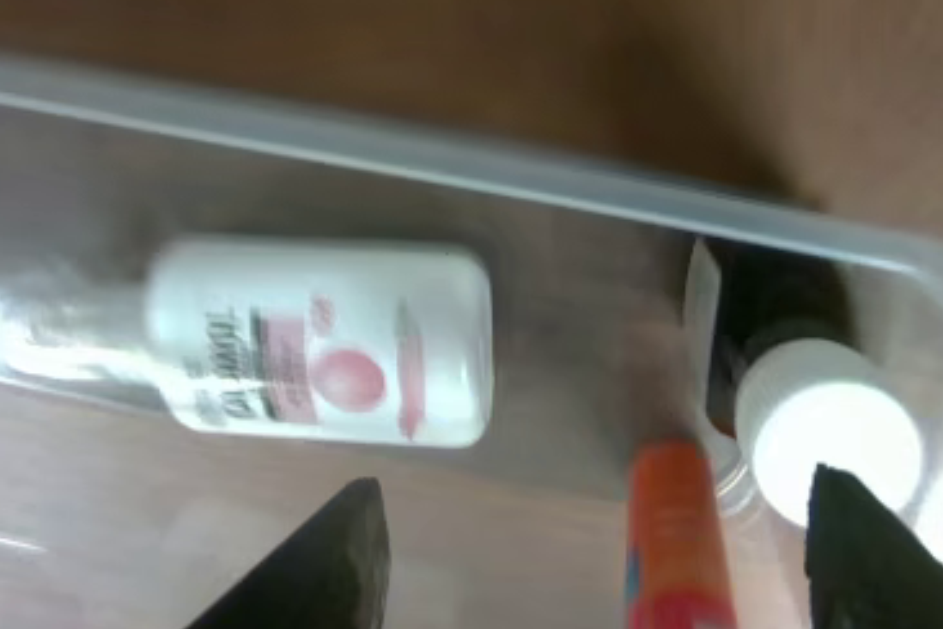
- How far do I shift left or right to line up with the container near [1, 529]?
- To be in line with the container near [1, 529], the fingertips should slide 207mm to the left.
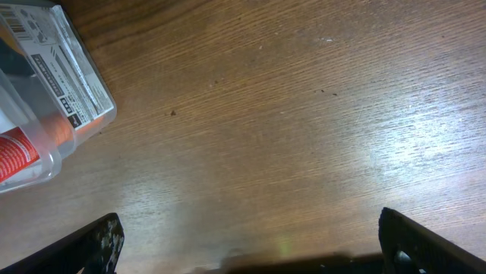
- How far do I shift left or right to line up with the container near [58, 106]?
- To be in line with the container near [58, 106], the fingertips should slide 134mm to the left.
